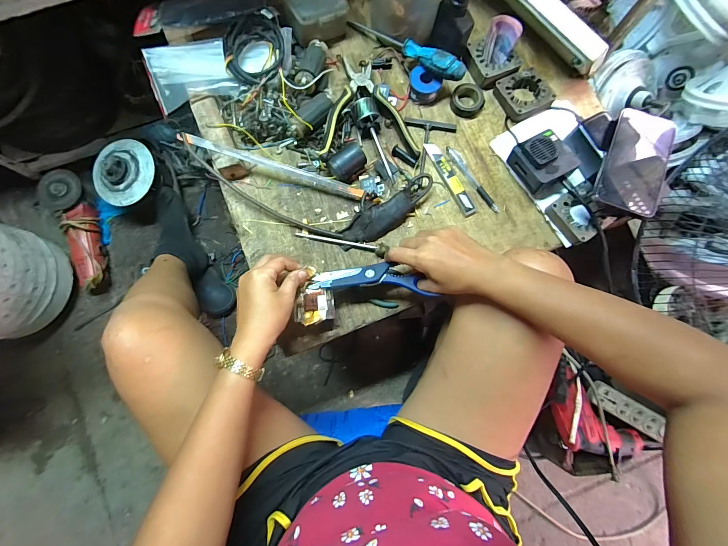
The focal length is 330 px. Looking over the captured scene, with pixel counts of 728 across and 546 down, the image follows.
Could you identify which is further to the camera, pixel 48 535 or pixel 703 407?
pixel 48 535

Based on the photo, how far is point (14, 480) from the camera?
2.445 ft

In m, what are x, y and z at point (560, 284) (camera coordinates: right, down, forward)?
(0.213, 0.012, 0.356)

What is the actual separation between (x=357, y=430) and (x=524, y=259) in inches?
15.42

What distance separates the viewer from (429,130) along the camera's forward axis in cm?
55.1

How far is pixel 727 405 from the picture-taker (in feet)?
0.83

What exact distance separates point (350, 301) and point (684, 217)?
0.64 m

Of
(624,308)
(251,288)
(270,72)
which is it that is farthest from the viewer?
(270,72)

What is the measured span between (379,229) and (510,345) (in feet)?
0.80

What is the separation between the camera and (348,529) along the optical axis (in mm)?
323

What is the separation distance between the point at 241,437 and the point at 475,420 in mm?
287

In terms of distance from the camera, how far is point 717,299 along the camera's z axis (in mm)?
509

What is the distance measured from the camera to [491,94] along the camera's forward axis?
0.57m

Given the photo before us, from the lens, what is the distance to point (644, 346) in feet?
0.96

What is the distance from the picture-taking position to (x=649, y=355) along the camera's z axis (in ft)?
0.95

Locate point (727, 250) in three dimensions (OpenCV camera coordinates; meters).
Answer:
(0.604, -0.037, 0.548)

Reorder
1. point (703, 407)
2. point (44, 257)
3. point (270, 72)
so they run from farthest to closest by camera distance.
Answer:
point (44, 257) → point (270, 72) → point (703, 407)

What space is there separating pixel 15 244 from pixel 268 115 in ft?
1.98

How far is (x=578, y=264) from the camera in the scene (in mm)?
529

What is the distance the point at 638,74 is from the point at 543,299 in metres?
0.58

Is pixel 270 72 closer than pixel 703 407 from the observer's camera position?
No

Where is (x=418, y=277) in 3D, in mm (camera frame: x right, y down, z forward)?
(74, 6, 449)

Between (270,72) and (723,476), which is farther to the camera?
(270,72)
